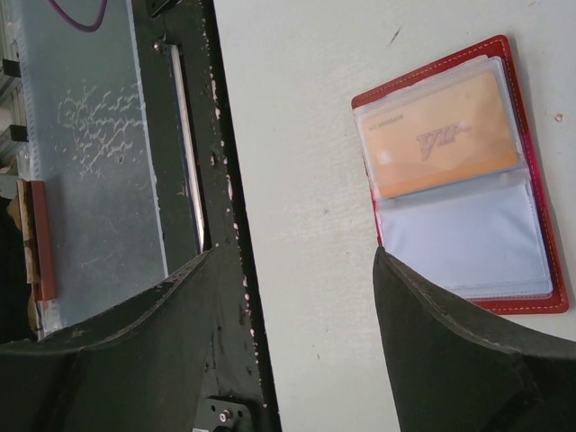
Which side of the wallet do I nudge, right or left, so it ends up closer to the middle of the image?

Right

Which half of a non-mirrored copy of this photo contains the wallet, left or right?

Right

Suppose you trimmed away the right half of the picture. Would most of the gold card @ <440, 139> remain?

No

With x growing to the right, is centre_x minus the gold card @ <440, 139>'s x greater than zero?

No

